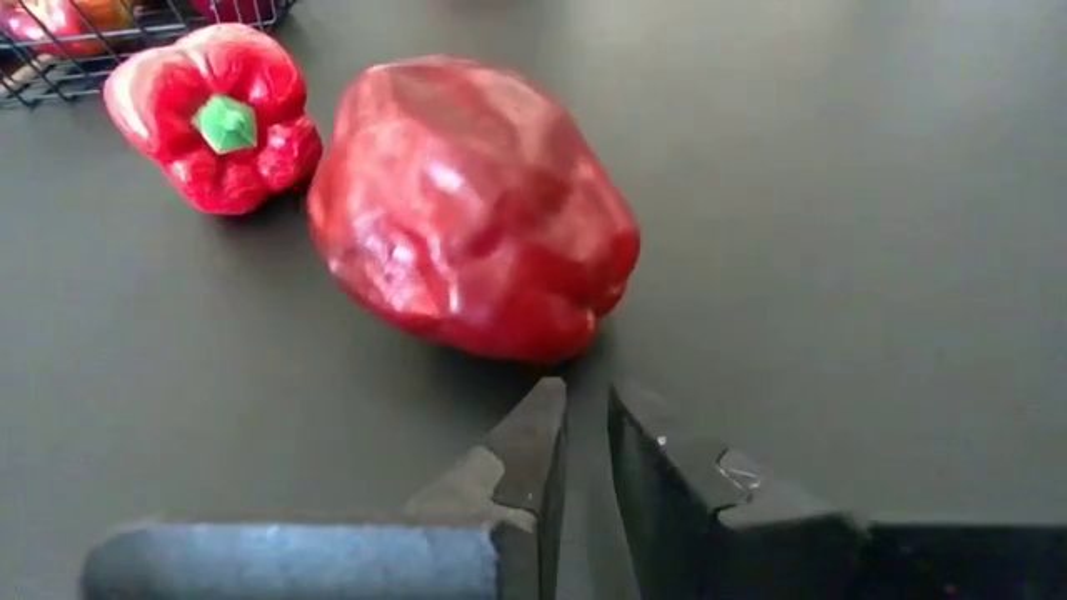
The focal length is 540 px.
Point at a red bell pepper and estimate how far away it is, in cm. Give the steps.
Location: (219, 115)
Endpoints: (149, 157), (299, 73)
Span in pixels = sqrt((299 - 149)^2 + (157 - 73)^2) = 172 px
Physical span ≈ 5.7 cm
Depth = focal length * physical span / span in pixels = 540 * 5.7 / 172 = 17.9 cm
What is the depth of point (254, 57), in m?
0.184
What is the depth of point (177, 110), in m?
0.170
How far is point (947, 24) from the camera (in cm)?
28.0
